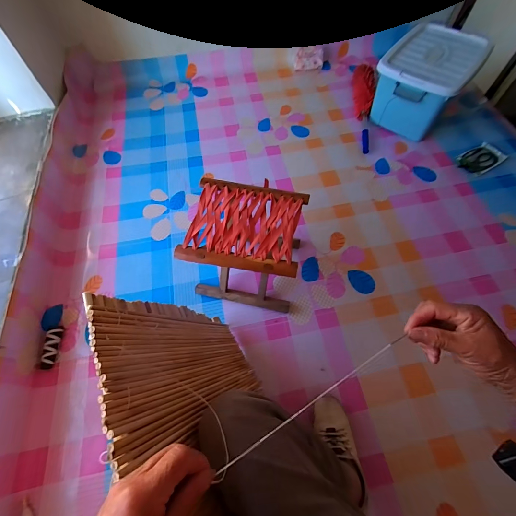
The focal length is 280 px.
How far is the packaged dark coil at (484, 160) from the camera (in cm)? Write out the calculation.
Opposite edges: (460, 168), (499, 150)
Physical size ≈ 16.5 cm
Apparent size = √((499 - 460)² + (168 - 150)²) = 43 px
Depth = focal length · physical size / apparent size = 280 · 16.5 / 43 = 107.4 cm
